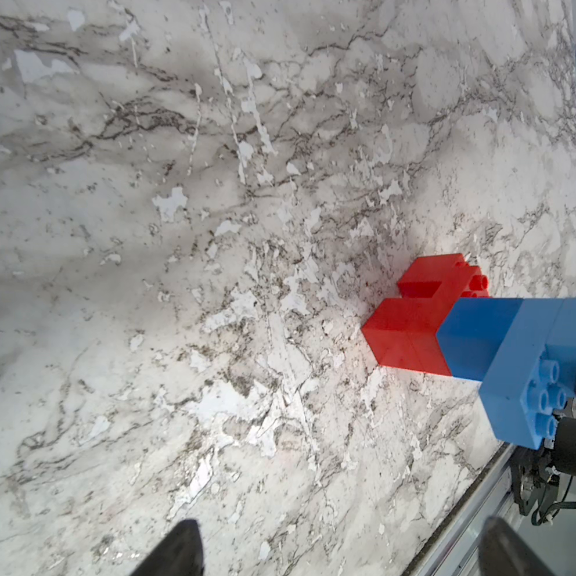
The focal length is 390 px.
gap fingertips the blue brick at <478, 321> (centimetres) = 14.6
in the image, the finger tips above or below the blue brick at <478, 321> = below
